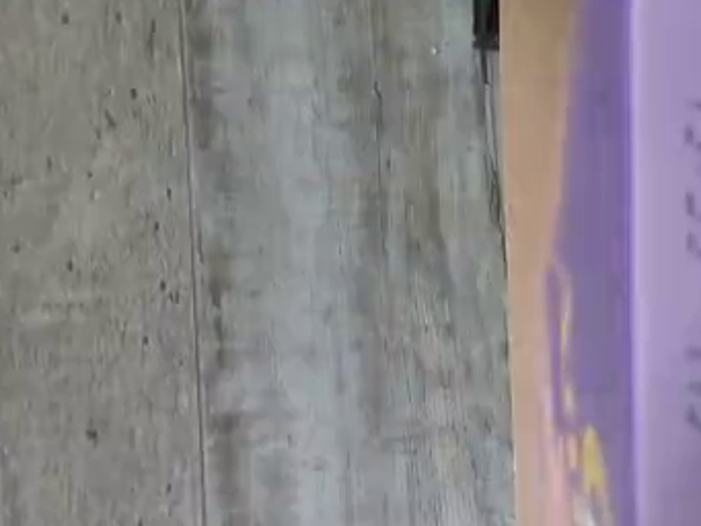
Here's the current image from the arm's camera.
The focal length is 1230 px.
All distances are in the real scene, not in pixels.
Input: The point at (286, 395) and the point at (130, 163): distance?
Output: 3.2 in
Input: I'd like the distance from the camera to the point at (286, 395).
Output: 14.3 in
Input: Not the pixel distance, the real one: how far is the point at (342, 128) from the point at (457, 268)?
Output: 2.1 in
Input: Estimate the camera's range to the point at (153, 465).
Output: 14.4 in
